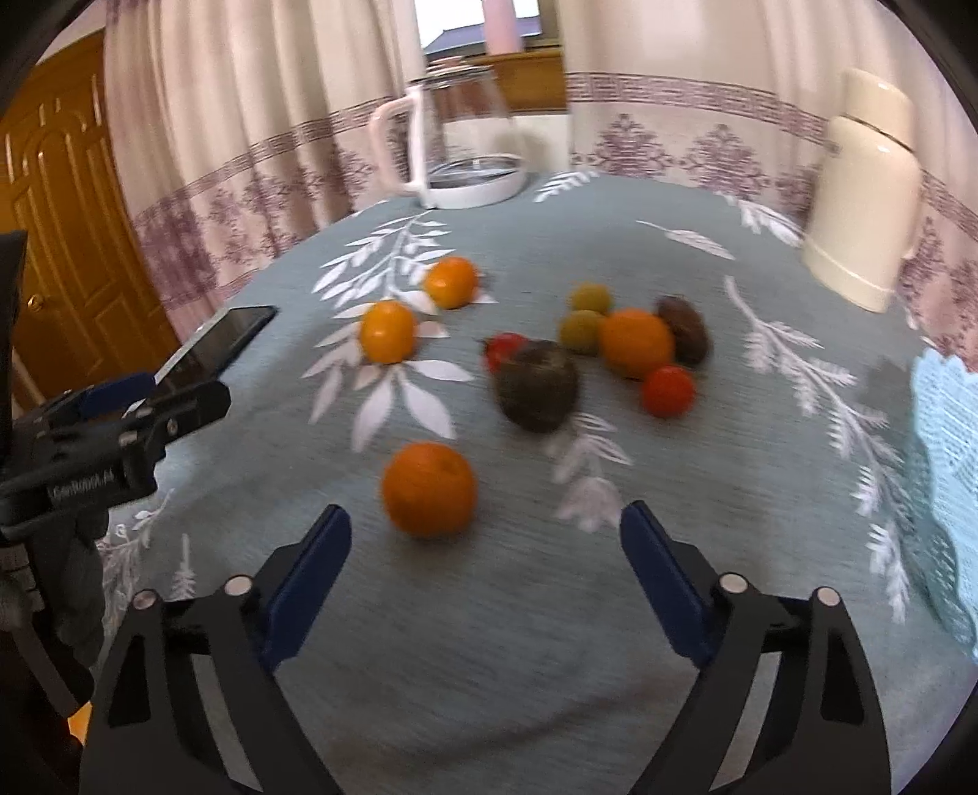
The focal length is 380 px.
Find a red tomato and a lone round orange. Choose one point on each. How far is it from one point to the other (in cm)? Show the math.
Red tomato: pixel (505, 348), depth ≈ 19.4 cm
Lone round orange: pixel (428, 488), depth ≈ 13.7 cm
Gap across the image ≈ 6.8 cm
Depth gap = 19.4 − 13.7 = 5.7 cm
Straight-line distance = √(gap across the image² + depth gap²) = √(6.8² + 5.7²) = 8.9 cm
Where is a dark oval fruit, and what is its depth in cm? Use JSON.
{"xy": [684, 331], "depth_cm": 18.0}
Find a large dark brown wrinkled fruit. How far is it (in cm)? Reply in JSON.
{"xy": [536, 386], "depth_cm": 16.7}
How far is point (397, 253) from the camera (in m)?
0.35
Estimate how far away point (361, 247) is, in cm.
36.8
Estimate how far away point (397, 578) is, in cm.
13.7
